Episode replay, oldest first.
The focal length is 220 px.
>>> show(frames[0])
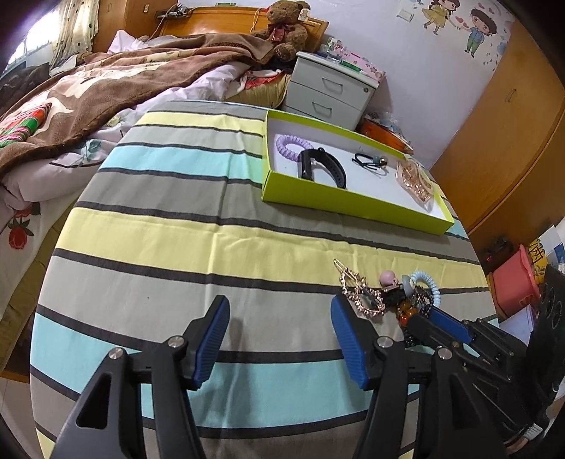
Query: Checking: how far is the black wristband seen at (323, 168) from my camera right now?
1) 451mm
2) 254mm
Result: 2
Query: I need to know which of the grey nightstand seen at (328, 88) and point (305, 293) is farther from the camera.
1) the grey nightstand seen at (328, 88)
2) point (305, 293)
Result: 1
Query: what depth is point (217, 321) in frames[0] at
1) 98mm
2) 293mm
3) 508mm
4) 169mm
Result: 1
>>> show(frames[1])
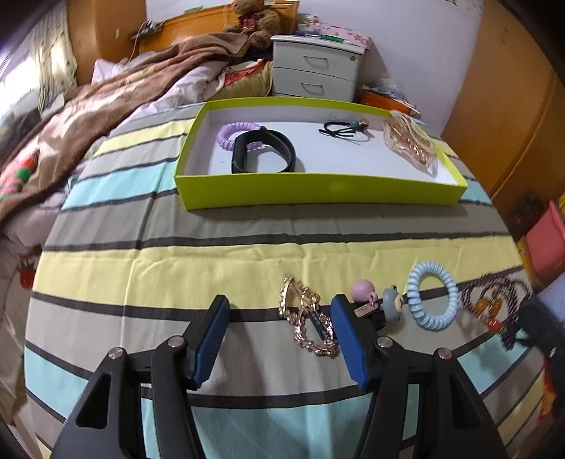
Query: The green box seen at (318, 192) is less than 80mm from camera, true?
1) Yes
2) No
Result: 2
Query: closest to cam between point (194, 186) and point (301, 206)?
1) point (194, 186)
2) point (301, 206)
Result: 1
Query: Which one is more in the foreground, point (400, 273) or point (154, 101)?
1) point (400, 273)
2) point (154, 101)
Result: 1
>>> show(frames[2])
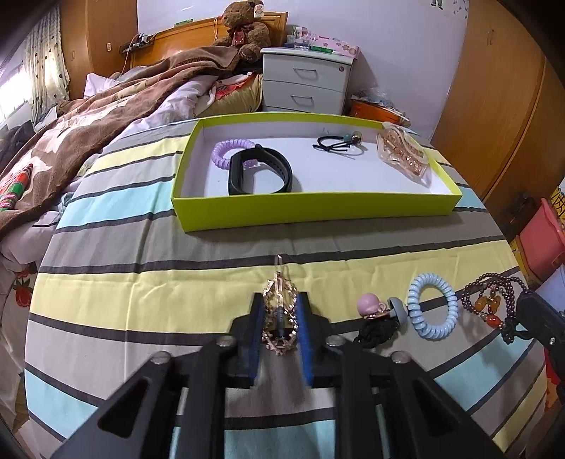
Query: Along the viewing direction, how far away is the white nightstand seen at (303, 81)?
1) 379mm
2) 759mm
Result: 2
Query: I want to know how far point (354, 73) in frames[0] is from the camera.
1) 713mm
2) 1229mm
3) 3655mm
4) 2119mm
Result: 1
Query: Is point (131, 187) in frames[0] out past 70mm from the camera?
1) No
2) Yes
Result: 2
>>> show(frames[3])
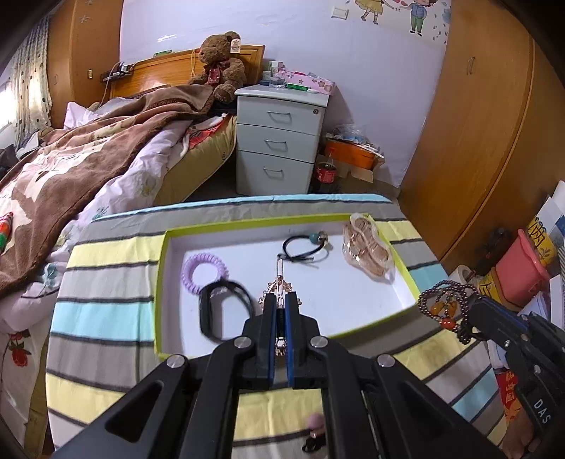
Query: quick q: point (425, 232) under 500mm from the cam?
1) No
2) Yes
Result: 1
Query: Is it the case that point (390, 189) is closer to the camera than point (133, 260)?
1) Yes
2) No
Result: 2
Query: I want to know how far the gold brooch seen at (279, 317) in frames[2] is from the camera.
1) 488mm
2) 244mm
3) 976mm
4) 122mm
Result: 4
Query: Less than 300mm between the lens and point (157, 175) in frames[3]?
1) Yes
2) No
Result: 2
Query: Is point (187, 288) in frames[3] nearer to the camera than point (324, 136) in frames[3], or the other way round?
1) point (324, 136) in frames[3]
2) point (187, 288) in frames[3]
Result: 2
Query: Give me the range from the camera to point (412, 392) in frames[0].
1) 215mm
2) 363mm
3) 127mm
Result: 3
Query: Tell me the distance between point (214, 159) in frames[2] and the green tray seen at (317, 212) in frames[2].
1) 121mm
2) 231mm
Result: 1
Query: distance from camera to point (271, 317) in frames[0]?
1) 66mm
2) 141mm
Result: 2
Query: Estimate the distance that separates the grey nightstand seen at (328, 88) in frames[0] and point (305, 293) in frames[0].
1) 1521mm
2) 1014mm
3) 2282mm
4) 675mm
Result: 2
